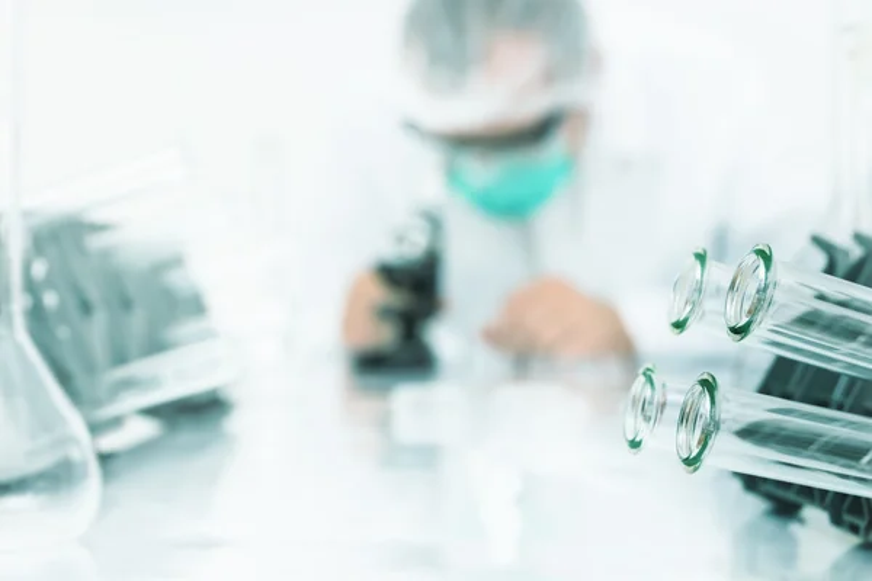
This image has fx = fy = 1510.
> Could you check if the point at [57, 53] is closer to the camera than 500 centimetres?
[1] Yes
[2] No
[1] Yes
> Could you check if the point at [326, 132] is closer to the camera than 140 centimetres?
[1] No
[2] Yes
[1] No
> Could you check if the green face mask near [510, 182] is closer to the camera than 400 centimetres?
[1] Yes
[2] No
[1] Yes
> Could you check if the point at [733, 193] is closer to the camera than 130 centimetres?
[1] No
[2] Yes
[1] No
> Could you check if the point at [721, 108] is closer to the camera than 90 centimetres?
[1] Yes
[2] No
[2] No
